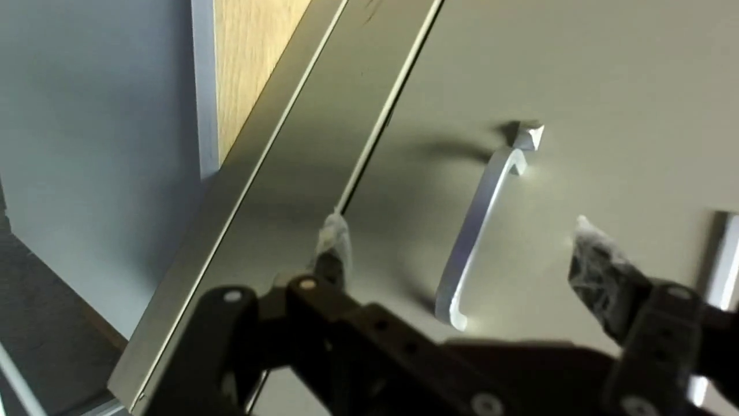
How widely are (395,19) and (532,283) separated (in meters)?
0.22

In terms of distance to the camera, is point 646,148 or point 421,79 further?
point 421,79

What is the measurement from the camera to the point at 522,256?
222mm

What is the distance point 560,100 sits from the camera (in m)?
0.24

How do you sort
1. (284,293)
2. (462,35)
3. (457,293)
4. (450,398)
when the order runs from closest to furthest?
1. (450,398)
2. (284,293)
3. (457,293)
4. (462,35)

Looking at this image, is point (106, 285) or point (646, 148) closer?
point (646, 148)

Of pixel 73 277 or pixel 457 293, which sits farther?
pixel 73 277

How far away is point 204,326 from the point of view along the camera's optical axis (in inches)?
3.75

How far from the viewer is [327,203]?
0.28 m

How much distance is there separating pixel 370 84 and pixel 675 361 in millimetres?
260

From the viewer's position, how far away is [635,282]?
125mm

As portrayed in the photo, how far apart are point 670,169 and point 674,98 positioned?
1.59 inches

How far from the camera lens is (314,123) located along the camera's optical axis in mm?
314

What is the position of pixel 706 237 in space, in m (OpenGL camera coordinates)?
(0.150, -0.013, -0.190)

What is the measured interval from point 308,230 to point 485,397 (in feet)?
0.72

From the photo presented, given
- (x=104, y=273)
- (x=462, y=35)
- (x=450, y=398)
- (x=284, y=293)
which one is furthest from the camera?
(x=104, y=273)

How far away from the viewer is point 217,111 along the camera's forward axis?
1.087 feet

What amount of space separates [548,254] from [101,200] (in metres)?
0.60

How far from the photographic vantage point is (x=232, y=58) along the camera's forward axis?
32.8 centimetres

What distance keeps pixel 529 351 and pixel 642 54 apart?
0.21 m

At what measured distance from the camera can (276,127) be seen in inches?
12.99

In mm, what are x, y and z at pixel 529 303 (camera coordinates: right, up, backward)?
(79, -47, -212)

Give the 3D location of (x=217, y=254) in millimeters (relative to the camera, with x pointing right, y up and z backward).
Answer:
(-112, -32, -306)
